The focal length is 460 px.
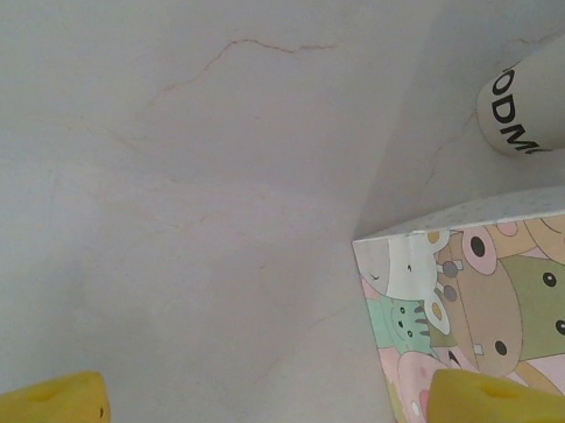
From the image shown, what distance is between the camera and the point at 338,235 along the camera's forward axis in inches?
10.87

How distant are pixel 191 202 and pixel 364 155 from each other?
117mm

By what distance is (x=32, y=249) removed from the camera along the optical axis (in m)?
0.201

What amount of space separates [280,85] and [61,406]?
0.750 ft

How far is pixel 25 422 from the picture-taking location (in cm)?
6.7

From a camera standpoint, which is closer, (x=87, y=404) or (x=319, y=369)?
(x=87, y=404)

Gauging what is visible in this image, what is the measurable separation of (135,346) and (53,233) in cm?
6.6

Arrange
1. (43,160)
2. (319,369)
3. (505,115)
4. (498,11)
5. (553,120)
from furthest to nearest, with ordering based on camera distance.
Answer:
(498,11), (505,115), (553,120), (319,369), (43,160)

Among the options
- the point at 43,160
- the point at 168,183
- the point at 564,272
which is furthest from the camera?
the point at 168,183

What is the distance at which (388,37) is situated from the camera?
1.039 ft

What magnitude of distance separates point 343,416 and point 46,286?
175 millimetres

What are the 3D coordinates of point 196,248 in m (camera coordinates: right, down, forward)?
(-0.045, 0.019, 0.236)

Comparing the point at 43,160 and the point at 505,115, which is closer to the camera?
the point at 43,160

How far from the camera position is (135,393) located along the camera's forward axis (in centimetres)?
21.2

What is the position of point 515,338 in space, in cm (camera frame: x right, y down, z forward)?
(9.4, 5.1, 18.7)

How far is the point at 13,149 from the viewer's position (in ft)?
0.667

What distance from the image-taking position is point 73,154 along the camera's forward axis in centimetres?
21.5

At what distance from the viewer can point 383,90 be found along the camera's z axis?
308 millimetres

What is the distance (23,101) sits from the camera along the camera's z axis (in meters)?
0.208

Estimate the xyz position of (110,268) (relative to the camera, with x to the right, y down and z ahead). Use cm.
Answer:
(-8.3, 2.7, 21.5)

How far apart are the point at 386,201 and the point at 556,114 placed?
0.118 metres

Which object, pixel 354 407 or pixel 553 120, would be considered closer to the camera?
pixel 354 407

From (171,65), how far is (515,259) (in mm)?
189
